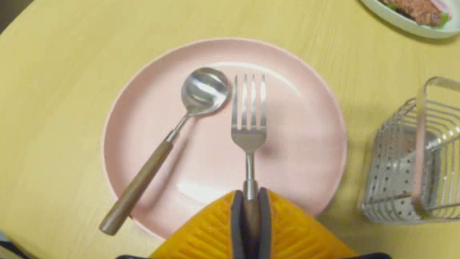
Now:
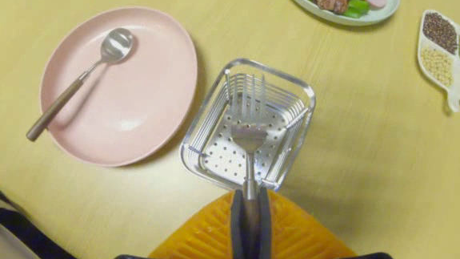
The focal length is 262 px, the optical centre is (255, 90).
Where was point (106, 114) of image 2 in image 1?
[215, 180]
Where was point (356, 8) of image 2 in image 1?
[440, 20]
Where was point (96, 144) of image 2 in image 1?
hidden
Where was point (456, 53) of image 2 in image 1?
out of view
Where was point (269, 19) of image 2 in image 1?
[369, 41]
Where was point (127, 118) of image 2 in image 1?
hidden
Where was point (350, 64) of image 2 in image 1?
[454, 76]
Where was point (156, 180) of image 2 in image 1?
hidden
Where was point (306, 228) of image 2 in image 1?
on the gripper
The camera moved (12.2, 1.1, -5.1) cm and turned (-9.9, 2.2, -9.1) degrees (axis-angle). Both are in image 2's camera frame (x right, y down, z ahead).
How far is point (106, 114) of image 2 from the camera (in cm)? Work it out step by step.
In image 1: (215, 180)
Lens distortion: too large to triangulate
Depth by eye ≈ 27.1 cm
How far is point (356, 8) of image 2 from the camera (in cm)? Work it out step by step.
In image 1: (440, 20)
Lens distortion: too large to triangulate
Depth by eye ≈ 32.2 cm
